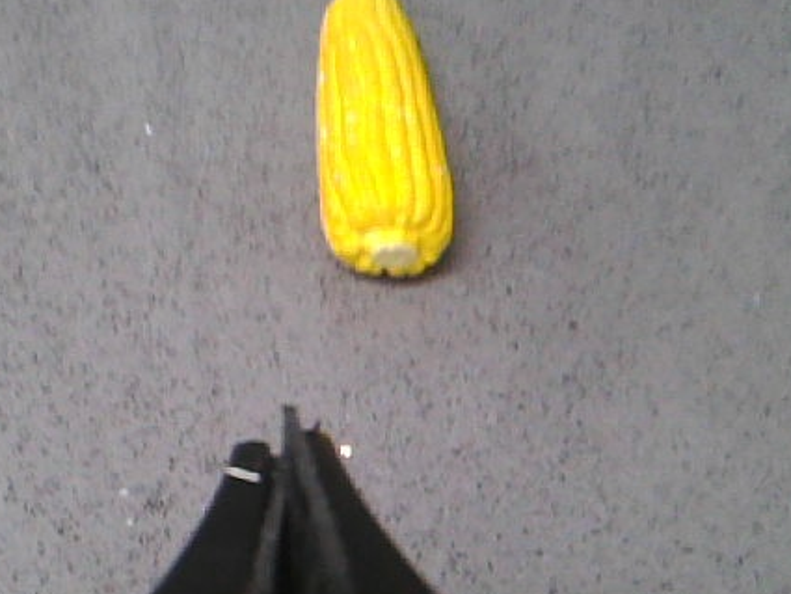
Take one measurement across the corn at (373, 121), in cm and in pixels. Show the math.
Actual size ≈ 4.7 cm
Edge pixels: (319, 125), (436, 118)
Apparent size = sqrt((436 - 319)^2 + (125 - 118)^2) = 117 px
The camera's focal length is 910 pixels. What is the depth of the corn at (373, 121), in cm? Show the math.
Depth = focal length * actual size / apparent size = 910 * 4.7 / 117 = 36.6 cm
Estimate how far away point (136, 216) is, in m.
0.391
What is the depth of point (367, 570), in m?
0.082
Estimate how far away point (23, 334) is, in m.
0.354
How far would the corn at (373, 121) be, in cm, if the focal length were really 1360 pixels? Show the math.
Depth = focal length * actual size / apparent size = 1360 * 4.7 / 117 = 54.6 cm
